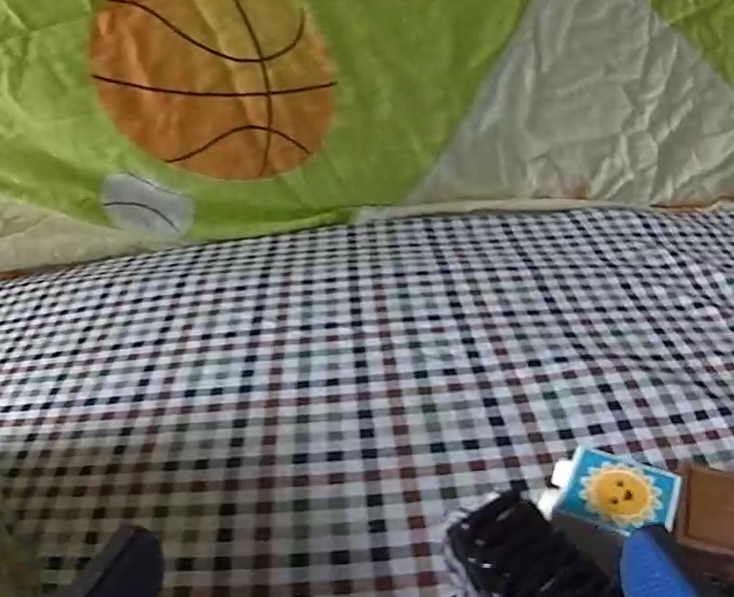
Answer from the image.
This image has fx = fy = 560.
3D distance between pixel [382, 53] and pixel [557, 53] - 4.9 inches
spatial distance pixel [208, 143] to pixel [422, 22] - 6.2 inches
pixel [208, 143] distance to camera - 13.7 inches
